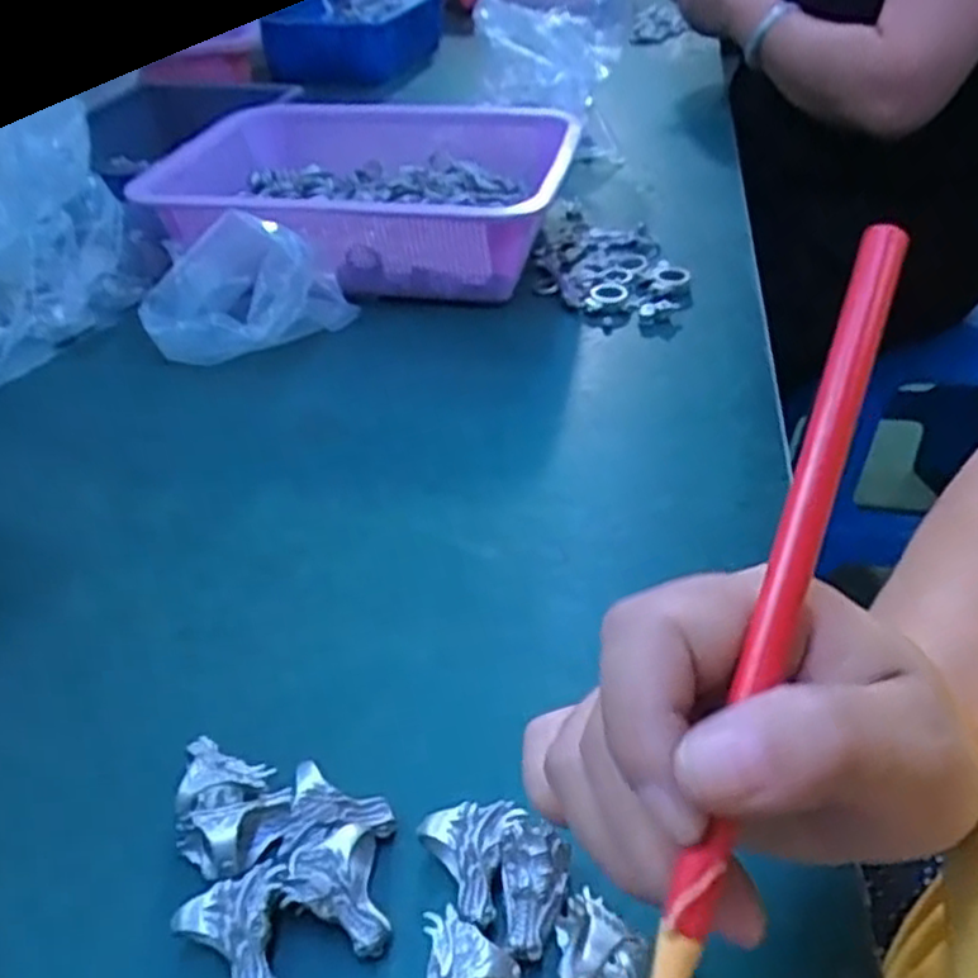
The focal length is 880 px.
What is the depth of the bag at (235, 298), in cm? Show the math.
Opposite edges: (167, 360), (302, 238)
Physical size: about 11.7 cm
Size in the image = sqrt((302 - 167)^2 + (360 - 238)^2) = 182 px
Depth = focal length * physical size / size in the image = 880 * 11.7 / 182 = 56.6 cm
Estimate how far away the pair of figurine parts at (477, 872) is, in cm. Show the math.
Opposite edges: (512, 802), (512, 959)
Physical size: about 5.1 cm
Size in the image = 959 - 802 = 157 px
Depth = focal length * physical size / size in the image = 880 * 5.1 / 157 = 28.6 cm
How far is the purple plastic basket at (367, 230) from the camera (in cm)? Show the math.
Opposite edges: (127, 196), (550, 205)
Physical size: about 30.5 cm
Size in the image = sqrt((550 - 127)^2 + (205 - 196)^2) = 423 px
Depth = focal length * physical size / size in the image = 880 * 30.5 / 423 = 63.5 cm
